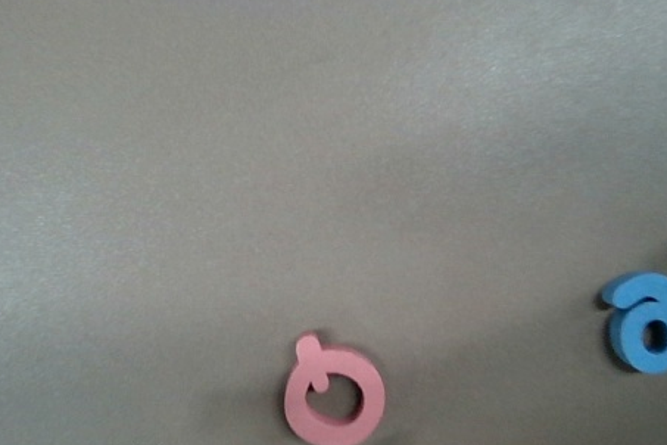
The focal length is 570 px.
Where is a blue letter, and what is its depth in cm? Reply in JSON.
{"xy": [648, 299], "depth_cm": 18.5}
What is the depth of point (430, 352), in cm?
18.9
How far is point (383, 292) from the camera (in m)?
0.19
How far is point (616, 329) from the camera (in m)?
0.19
